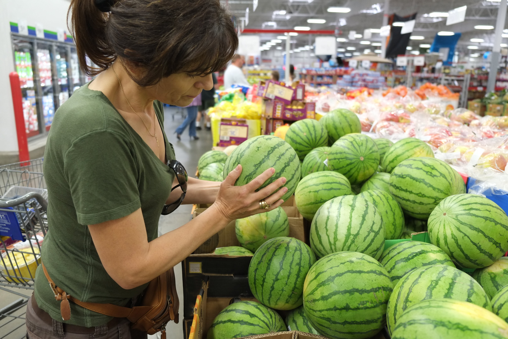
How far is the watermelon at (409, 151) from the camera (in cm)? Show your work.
Endpoints: (380, 164), (429, 146)
Actual size ≈ 29.9 cm
Size in pixels = √((429 − 380)² + (164 − 146)²) = 52 px
Focal length ≈ 370 px
Depth = focal length × actual size / size in pixels = 370 × 29.9 / 52 = 212.8 cm
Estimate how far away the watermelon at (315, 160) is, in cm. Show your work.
Endpoints: (330, 147), (302, 177)
Actual size ≈ 23.9 cm
Size in pixels = √((330 − 302)² + (177 − 147)²) = 41 px
Depth = focal length × actual size / size in pixels = 370 × 23.9 / 41 = 215.7 cm
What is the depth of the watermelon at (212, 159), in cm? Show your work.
Endpoints: (197, 166), (227, 155)
Actual size ≈ 25.7 cm
Size in pixels = √((227 − 197)² + (166 − 155)²) = 32 px
Depth = focal length × actual size / size in pixels = 370 × 25.7 / 32 = 297.2 cm
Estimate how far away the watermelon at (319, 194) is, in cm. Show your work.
Endpoints: (297, 207), (344, 176)
Actual size ≈ 27.3 cm
Size in pixels = √((344 − 297)² + (207 − 176)²) = 56 px
Depth = focal length × actual size / size in pixels = 370 × 27.3 / 56 = 180.4 cm
